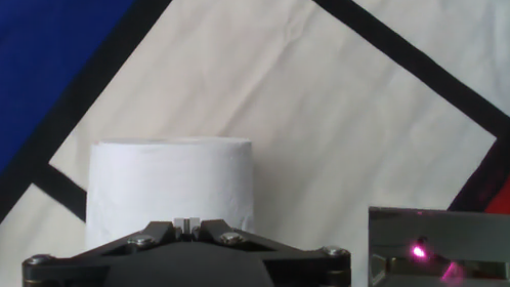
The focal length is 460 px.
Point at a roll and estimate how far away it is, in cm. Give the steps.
Pixel: (159, 179)
Edges: (88, 194), (252, 190)
Size in the image = sqrt((252 - 88)^2 + (194 - 190)^2) = 164 px
Real size: about 10.9 cm
Distance from the camera = focal length * real size / size in the image = 460 * 10.9 / 164 = 30.6 cm
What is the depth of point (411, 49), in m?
0.399
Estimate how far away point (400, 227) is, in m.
0.389
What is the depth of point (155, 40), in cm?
39.0
